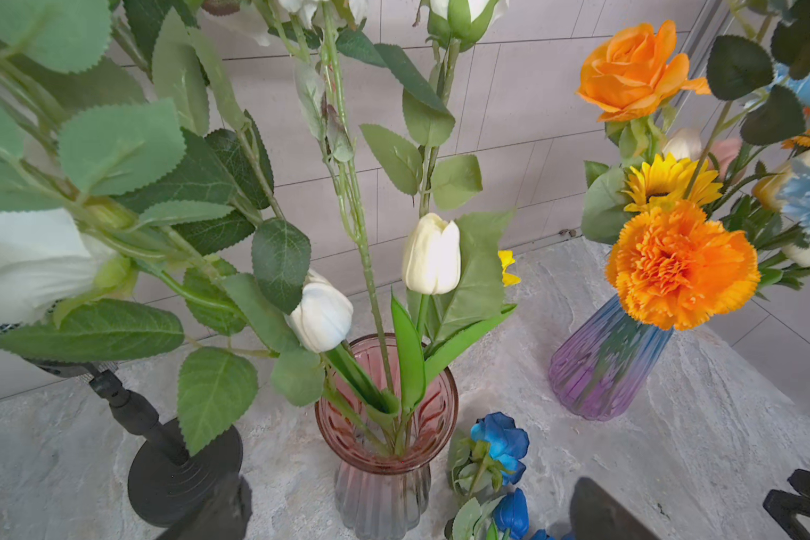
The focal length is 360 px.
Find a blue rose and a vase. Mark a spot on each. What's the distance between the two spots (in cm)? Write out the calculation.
Blue rose: pixel (496, 430), depth ≈ 39.8 cm
Vase: pixel (602, 363), depth ≈ 41.4 cm
Difference across the image ≈ 14.4 cm
Depth difference = 41.4 - 39.8 = 1.6 cm
Straight-line distance = √(difference across the image² + depth difference²) = √(14.4² + 1.6²) = 14.5 cm
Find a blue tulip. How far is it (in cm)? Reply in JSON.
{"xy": [510, 512], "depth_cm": 37.8}
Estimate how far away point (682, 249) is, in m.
0.219
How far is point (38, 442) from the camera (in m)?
0.408
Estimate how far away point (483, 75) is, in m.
0.451
